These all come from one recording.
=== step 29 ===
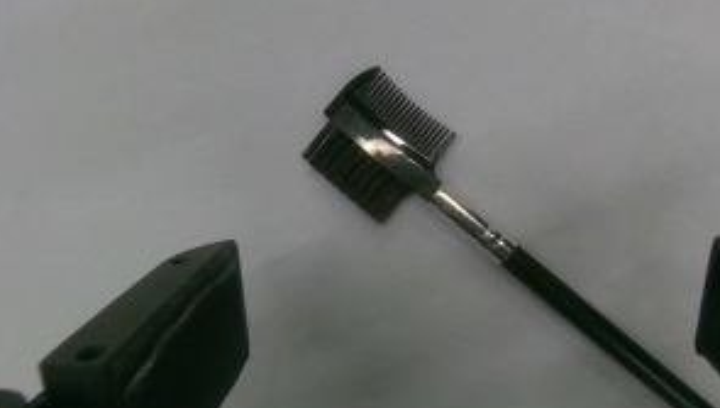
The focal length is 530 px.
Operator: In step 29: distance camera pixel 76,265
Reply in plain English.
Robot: 4.9 in, roughly.
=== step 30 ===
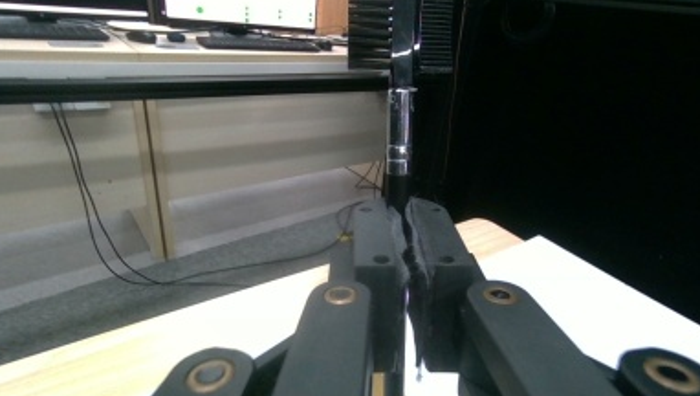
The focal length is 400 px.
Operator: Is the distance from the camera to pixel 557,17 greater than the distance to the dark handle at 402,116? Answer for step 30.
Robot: yes
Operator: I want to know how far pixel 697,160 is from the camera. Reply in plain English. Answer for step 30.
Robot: Estimated at 32.2 in.
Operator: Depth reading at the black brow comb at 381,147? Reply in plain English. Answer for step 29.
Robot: Somewhere near 4.5 in.
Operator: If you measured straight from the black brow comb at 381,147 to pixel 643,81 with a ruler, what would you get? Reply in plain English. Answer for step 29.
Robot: 2.4 in
